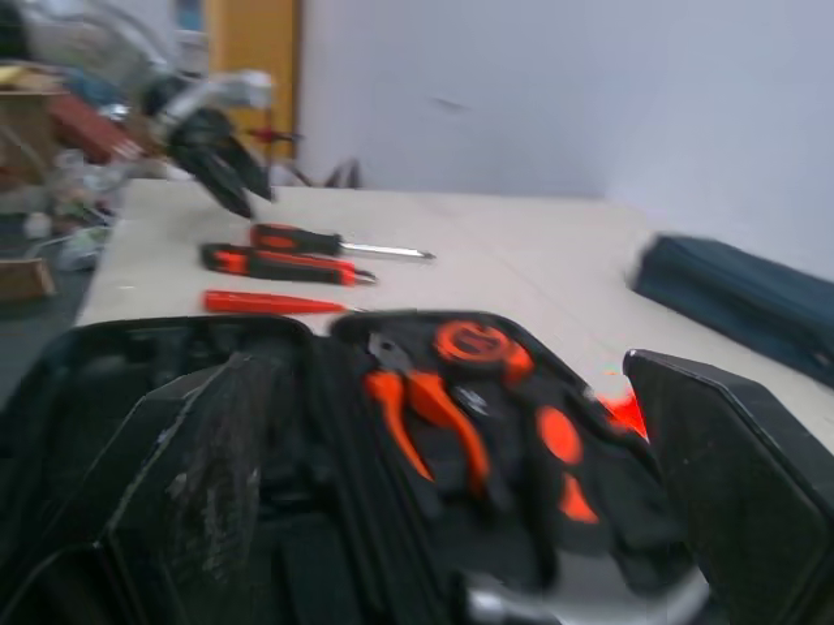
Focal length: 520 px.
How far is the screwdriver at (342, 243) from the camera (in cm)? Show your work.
Actual size: about 18.3 cm
Opposite edges: (250, 234), (430, 253)
Size in pixels = sqrt((430 - 250)^2 + (253 - 234)^2) = 181 px
Distance from the camera = focal length * actual size / size in pixels = 520 * 18.3 / 181 = 52.6 cm
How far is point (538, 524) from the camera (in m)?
0.223
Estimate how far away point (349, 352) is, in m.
0.322
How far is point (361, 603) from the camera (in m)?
0.185
